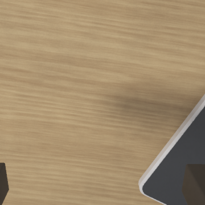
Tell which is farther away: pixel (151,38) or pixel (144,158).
Pixel (144,158).
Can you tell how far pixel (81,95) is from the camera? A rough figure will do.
181mm.
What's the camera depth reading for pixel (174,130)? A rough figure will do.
193mm.
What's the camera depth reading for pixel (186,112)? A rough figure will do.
187mm.
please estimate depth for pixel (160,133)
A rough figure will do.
193mm.
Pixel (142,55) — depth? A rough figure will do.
172mm.
